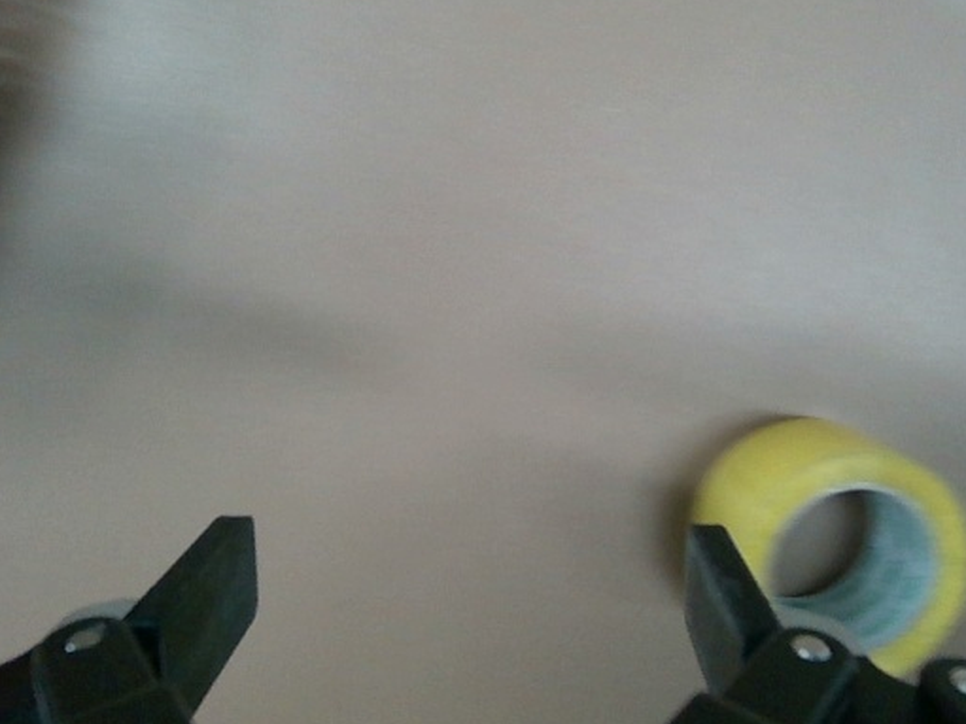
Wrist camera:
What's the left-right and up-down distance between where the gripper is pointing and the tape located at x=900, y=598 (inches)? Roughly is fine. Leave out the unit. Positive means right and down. (8, 4)
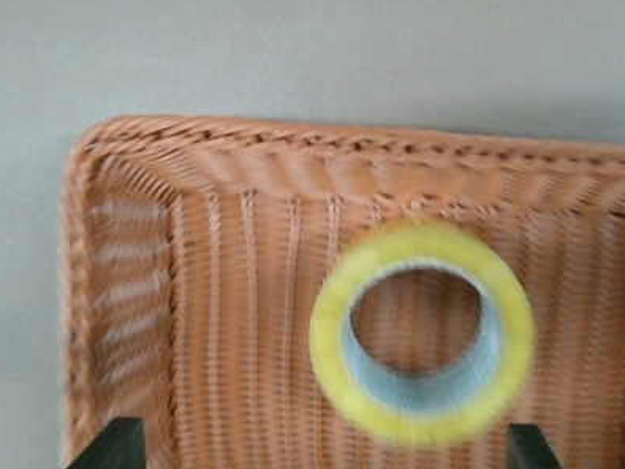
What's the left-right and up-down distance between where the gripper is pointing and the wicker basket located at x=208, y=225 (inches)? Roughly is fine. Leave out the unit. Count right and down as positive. (-3, -2)
